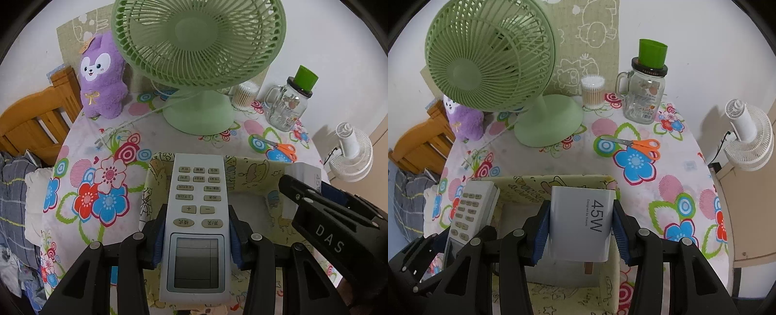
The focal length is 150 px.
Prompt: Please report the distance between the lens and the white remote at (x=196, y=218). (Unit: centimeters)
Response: approximately 9.5 cm

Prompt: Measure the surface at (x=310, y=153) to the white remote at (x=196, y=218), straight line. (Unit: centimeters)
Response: approximately 40.9 cm

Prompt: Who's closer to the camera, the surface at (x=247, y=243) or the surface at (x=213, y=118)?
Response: the surface at (x=247, y=243)

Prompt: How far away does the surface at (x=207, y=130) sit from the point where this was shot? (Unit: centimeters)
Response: approximately 30.8 cm

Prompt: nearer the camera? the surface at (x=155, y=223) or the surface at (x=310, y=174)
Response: the surface at (x=155, y=223)

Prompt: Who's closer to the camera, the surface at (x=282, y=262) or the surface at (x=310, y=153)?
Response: the surface at (x=282, y=262)

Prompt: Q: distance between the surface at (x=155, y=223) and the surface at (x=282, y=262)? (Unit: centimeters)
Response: approximately 8.2 cm

